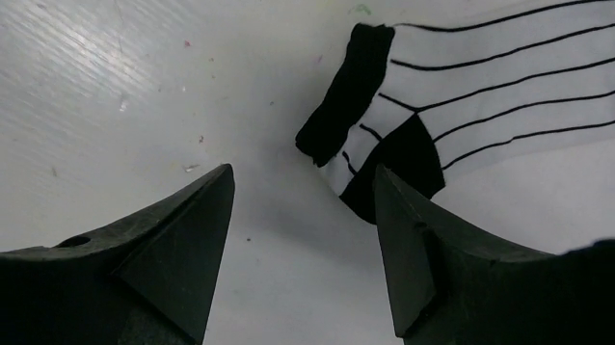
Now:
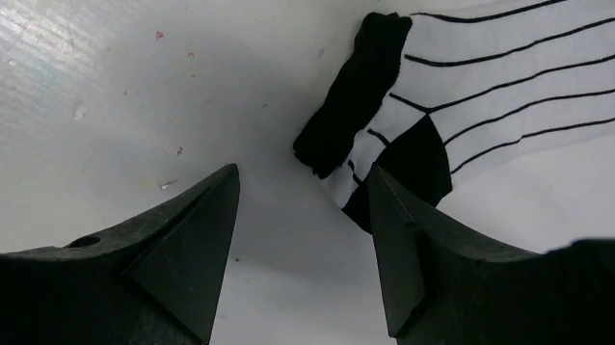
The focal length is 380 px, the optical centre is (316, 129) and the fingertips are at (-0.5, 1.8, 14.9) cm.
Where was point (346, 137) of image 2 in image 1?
[341, 132]
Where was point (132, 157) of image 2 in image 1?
[163, 143]
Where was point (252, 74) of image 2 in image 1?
[261, 76]
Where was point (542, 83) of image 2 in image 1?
[529, 87]
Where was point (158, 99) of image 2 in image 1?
[185, 96]
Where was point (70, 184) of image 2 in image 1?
[116, 163]
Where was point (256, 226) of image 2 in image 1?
[265, 210]
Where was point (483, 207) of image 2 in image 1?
[479, 204]
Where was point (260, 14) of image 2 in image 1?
[268, 27]
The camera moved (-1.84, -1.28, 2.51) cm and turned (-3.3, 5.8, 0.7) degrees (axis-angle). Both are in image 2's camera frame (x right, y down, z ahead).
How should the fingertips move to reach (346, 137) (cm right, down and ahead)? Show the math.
In image 1: (341, 132)
Lens distortion: small
Without the rotation = (341, 132) rotated by (3.3, -5.8, -0.7) degrees = (302, 110)
Shift in x = 302 - 346 = -44 px
Pixels from centre = 302 - 316 = -14 px
Depth = (focal length * move right - pixels from centre * move ahead) / shift = (380 * (-1.84) - (-14) * 2.51) / (-44) = (-699.2 - (-35.14)) / (-44) = -664.06 / (-44) = 15.1 cm
Right of the camera = (x - centre x) * depth / focal length = (346 - 316) * 15.1 / 380 = 1.2 cm
Down from the camera = (y - centre y) * depth / focal length = (137 - 129) * 15.1 / 380 = 0.3 cm
Offset = (right, down, depth) - fingertips = (1.2, 0.3, 15.1) - (-0.5, 1.8, 14.9) = (1.7, -1.5, 0.2) cm
Would closing now pinch that exact spot? maybe
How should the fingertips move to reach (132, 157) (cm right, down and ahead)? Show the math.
In image 1: (163, 143)
Lens distortion: small
Without the rotation = (163, 143) rotated by (3.3, -5.8, -0.7) degrees = (116, 123)
Shift in y = 123 - 157 = -34 px
Pixels from centre = 123 - 129 = -6 px
Depth = (focal length * move down - pixels from centre * move ahead) / shift = (380 * (-1.28) - (-6) * 2.51) / (-34) = (-486.4 - (-15.06)) / (-34) = -471.34 / (-34) = 13.9 cm
Right of the camera = (x - centre x) * depth / focal length = (132 - 316) * 13.9 / 380 = -6.7 cm
Down from the camera = (y - centre y) * depth / focal length = (157 - 129) * 13.9 / 380 = 1.0 cm
Offset = (right, down, depth) - fingertips = (-6.7, 1.0, 13.9) - (-0.5, 1.8, 14.9) = (-6.2, -0.8, -1.0) cm
Would closing now pinch that exact spot? no
